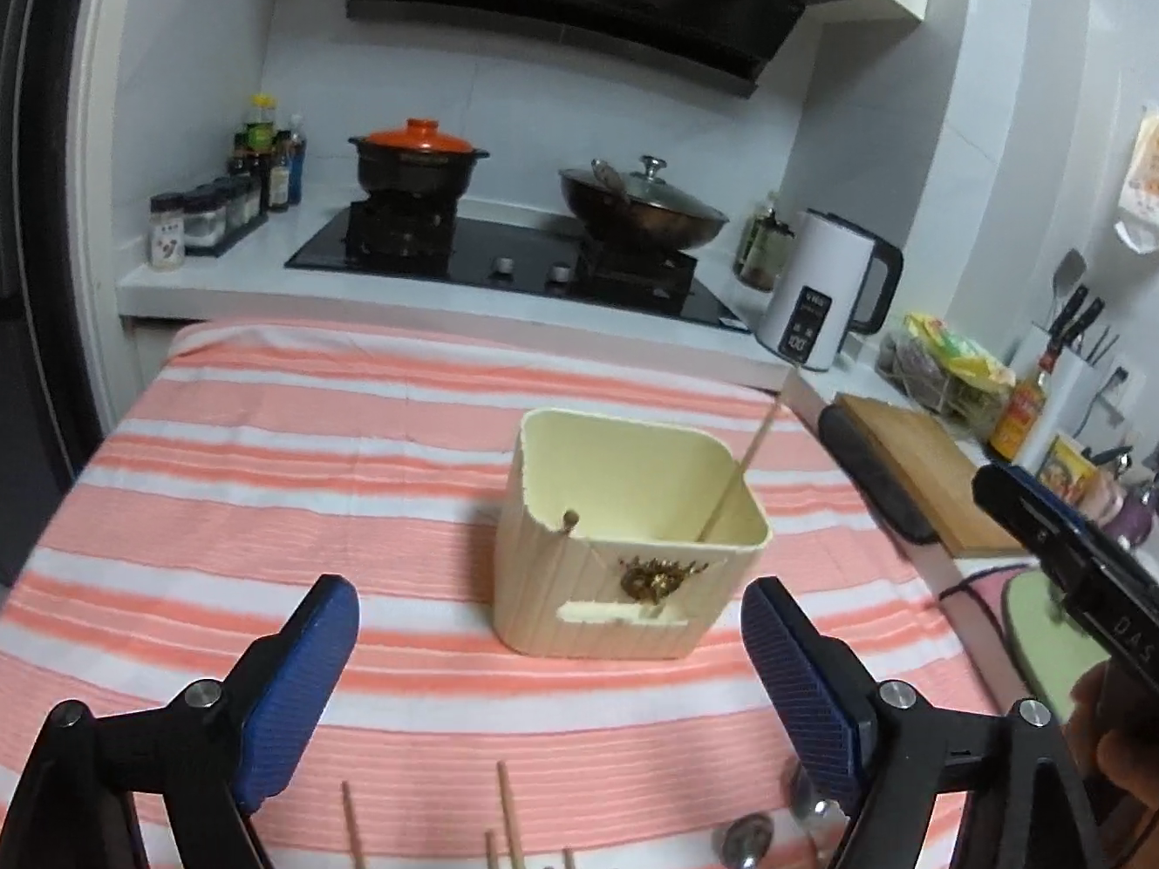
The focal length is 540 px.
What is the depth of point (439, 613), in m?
0.367
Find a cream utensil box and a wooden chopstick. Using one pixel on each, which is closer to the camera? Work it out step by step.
Cream utensil box: at (621, 581), depth: about 31.1 cm
Wooden chopstick: at (350, 813), depth: about 23.3 cm
Depths: 23.3 < 31.1
Closer: wooden chopstick
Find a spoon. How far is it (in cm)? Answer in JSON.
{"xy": [747, 841], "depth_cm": 23.7}
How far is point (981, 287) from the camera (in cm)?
76.8
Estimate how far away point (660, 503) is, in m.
0.444
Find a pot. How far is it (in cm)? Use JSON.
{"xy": [636, 207], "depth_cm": 80.3}
